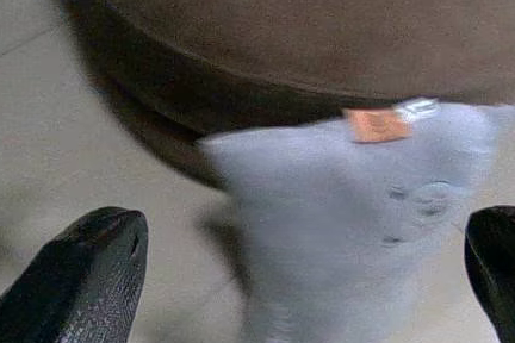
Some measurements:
| the grey pillow depth (from camera) (inches) | 18 |
| approx. length of the brown tag (inches) | 2 |
| the brown tag distance to camera (inches) | 18 |
